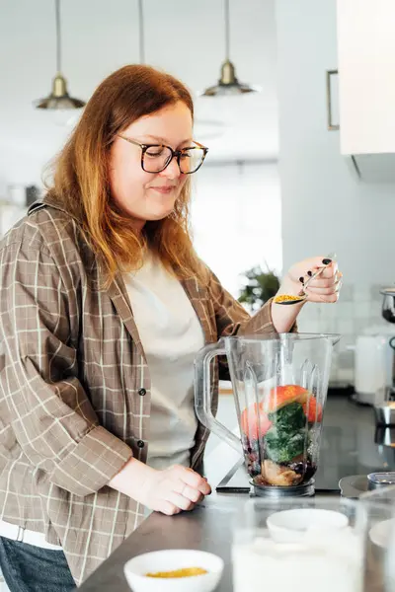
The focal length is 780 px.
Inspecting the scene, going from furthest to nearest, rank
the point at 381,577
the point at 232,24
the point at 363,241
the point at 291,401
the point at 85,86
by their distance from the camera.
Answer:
the point at 85,86, the point at 232,24, the point at 363,241, the point at 291,401, the point at 381,577

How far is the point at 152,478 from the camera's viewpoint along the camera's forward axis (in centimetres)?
96

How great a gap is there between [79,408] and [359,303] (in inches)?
59.1

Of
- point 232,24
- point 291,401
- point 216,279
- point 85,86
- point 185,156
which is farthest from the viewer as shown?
point 85,86

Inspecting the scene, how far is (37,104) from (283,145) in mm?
1634

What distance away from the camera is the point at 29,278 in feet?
3.45

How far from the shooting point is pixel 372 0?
4.20 feet

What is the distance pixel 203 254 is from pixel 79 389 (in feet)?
27.0

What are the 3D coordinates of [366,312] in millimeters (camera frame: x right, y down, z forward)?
(516, 50, 2379)

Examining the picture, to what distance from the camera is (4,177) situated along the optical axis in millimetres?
8586

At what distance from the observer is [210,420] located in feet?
3.37

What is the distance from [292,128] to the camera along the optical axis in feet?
7.82

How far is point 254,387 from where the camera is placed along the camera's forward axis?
1.00 meters

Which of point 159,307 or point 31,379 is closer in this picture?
point 31,379

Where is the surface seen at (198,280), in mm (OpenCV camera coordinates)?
(3, -26, 1343)

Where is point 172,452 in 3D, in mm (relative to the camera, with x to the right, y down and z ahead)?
(-38, 234, 1169)

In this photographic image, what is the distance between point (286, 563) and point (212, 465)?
2.53ft

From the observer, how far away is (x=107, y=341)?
43.5 inches

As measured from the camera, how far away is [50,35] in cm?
425

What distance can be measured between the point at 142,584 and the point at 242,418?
391mm

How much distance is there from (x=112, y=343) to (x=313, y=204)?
1.42 metres

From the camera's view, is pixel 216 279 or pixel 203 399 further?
pixel 216 279

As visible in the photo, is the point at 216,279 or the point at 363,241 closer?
the point at 216,279
